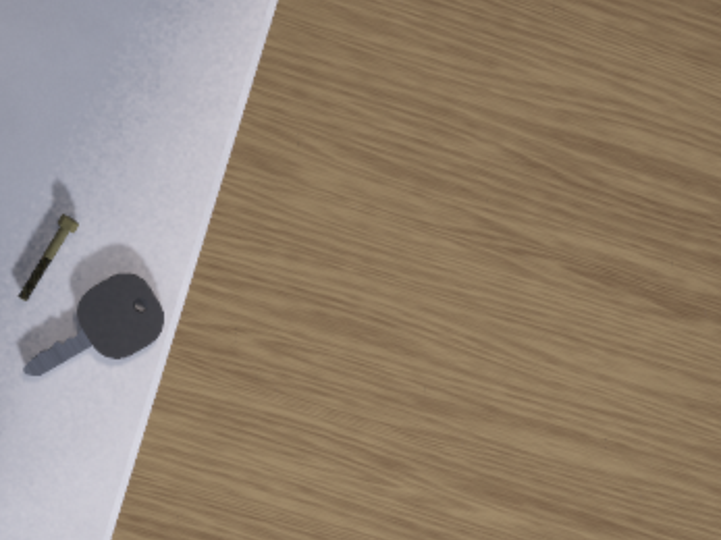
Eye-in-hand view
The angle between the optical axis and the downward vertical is 9 degrees.
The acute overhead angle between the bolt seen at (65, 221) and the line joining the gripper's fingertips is 58 degrees.
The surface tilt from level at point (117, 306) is 0 degrees.
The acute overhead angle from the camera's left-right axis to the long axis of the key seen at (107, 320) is 29 degrees.
